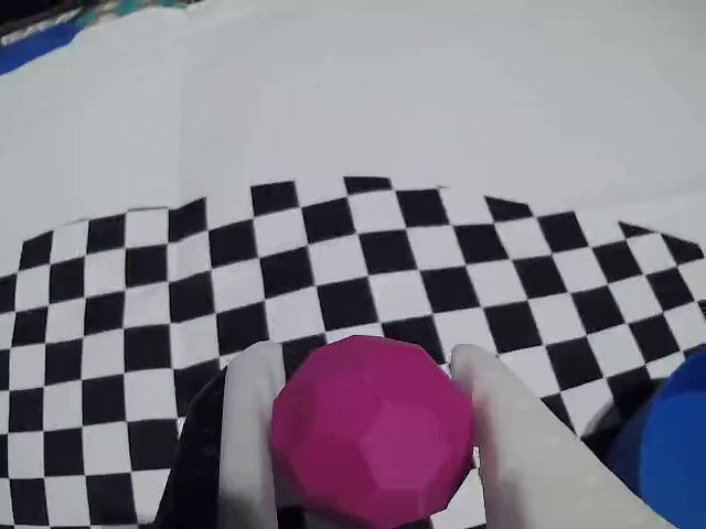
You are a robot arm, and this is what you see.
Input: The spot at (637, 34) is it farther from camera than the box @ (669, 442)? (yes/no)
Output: yes
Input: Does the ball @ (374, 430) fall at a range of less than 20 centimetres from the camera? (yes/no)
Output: yes
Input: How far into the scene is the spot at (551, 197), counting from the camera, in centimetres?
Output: 26.8 centimetres
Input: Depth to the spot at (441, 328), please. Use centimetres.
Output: 22.1 centimetres
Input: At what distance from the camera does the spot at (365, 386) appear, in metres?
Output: 0.088 metres
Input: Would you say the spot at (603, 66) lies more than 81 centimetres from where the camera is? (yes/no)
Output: no
